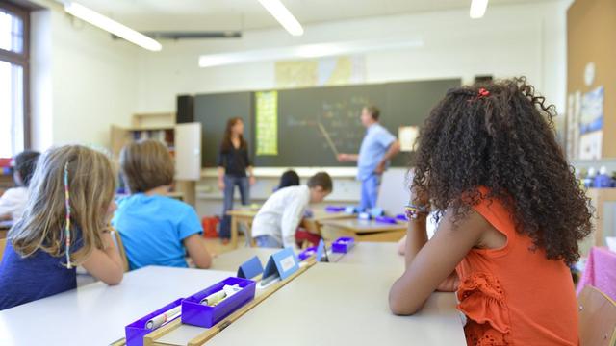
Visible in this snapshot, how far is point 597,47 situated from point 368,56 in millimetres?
2751

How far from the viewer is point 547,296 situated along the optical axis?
92 cm

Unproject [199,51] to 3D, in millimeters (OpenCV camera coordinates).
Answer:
(-1740, -1956, 6688)

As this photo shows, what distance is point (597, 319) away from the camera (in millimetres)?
1069

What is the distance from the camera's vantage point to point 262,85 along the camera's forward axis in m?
6.33

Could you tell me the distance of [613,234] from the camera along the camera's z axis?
246cm

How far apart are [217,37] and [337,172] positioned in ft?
8.49

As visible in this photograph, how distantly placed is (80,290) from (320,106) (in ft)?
16.4

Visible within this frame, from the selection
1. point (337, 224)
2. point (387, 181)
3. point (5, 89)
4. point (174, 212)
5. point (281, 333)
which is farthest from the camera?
point (5, 89)

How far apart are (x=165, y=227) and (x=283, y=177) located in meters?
1.80

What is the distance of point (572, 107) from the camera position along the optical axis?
183 inches

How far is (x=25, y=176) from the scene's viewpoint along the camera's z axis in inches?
116

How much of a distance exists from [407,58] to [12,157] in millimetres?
5181

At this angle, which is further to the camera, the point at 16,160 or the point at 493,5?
the point at 493,5

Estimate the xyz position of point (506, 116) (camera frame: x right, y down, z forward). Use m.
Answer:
(0.45, -0.13, 0.93)

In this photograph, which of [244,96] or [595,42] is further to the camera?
[244,96]

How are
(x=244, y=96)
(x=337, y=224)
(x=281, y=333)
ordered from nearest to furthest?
(x=281, y=333) → (x=337, y=224) → (x=244, y=96)

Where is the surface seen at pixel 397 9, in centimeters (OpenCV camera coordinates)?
(121, -221, 561)

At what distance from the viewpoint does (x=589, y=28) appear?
4168 millimetres

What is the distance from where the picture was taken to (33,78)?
5.34 m

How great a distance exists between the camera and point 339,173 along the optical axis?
5.96m

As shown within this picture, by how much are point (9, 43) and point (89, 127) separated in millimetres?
1374

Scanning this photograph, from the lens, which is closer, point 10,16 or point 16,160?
point 16,160
